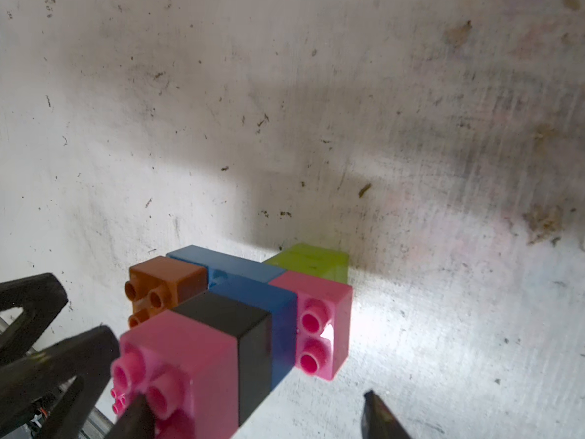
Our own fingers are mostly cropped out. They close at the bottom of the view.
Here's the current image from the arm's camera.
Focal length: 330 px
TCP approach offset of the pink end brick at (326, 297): 4.5 centimeters.
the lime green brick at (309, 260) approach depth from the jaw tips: 8.5 centimeters.
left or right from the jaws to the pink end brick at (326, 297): Right.
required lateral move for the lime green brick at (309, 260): Right.
